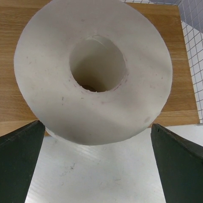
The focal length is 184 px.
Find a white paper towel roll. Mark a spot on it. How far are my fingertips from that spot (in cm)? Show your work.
Where the fingertips would meet: at (95, 124), depth ~ 14.9 cm
White paper towel roll: at (93, 106), depth ~ 11.4 cm
Ahead = object depth - fingertip depth = 11.4 - 14.9 = -3.5 cm
Right of the fingertips ~ 0.0 cm
Down from the fingertips ~ -1.6 cm
Distance = sqrt(ahead**2 + right**2 + down**2) = sqrt((-3.5)**2 + 0.0**2 + (-1.6)**2) = 3.8 cm
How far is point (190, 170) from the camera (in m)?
0.08
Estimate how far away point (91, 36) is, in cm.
11.8
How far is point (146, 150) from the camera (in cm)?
24.5
